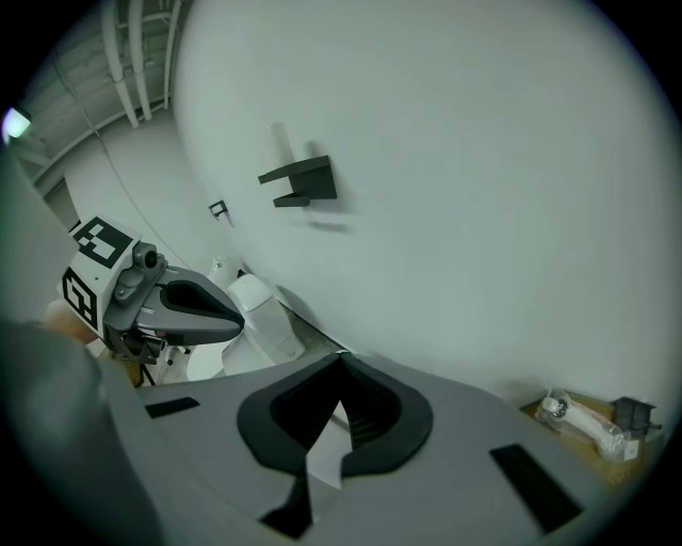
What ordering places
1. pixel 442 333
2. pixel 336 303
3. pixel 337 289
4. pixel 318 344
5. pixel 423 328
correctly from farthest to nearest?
pixel 318 344
pixel 336 303
pixel 337 289
pixel 423 328
pixel 442 333

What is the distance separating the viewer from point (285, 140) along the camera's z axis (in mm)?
256

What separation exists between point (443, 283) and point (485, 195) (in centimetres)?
18.4

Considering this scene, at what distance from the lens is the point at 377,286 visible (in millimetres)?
447

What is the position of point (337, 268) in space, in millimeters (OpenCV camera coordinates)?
(-18, -25, 524)

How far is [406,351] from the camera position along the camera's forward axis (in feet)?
1.818

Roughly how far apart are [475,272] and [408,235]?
0.472ft

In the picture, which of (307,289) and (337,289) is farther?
(307,289)

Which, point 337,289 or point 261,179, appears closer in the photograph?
point 261,179

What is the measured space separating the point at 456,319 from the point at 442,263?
0.504ft

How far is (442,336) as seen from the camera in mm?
388

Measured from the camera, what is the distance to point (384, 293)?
1.468 ft

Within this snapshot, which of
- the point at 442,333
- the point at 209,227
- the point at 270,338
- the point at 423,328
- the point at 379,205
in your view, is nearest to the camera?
the point at 379,205

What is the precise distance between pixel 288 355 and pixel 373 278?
947 millimetres

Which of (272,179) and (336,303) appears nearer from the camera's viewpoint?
(272,179)

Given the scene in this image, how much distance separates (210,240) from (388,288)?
235.5 cm

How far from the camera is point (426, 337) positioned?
43.5cm

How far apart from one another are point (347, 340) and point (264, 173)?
909mm

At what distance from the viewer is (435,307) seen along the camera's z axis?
353mm

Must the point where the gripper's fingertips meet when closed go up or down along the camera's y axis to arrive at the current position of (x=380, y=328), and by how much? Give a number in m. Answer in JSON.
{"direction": "down", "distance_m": 0.145}

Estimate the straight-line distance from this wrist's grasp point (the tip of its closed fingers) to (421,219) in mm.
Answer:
261

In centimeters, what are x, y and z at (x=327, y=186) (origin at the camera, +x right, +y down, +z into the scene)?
(-3.4, -20.6, 34.1)

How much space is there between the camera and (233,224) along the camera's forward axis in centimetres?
111.3

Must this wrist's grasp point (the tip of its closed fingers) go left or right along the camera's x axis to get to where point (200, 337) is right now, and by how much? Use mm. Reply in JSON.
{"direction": "left", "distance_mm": 127}

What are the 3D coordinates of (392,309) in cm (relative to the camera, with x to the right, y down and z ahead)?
(14.9, 10.2, 46.5)

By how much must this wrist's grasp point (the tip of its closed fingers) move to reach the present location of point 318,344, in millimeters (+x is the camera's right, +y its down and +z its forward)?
(-183, 482, 1078)

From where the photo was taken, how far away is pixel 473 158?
0.153 meters
